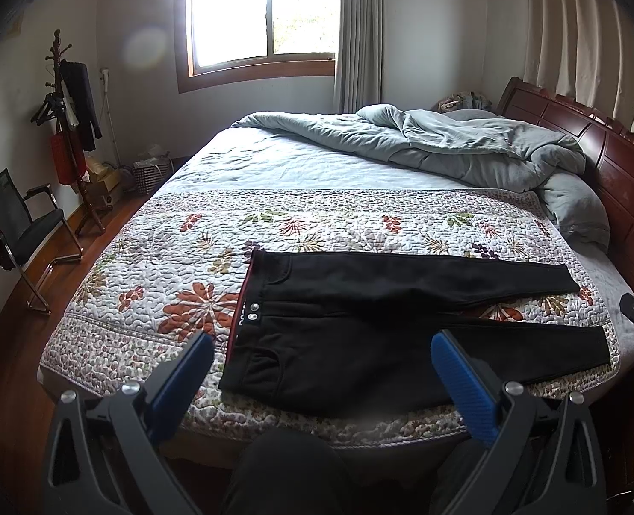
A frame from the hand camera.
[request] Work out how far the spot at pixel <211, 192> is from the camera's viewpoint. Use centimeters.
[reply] 90.5 centimeters
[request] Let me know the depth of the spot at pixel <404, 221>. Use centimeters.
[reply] 73.7 centimeters
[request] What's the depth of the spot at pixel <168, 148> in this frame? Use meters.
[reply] 2.105 meters
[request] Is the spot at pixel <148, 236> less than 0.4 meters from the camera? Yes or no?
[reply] No
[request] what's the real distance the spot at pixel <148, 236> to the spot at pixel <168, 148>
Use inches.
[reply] 77.3 inches
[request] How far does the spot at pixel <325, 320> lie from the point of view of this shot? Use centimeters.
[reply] 46.1 centimeters
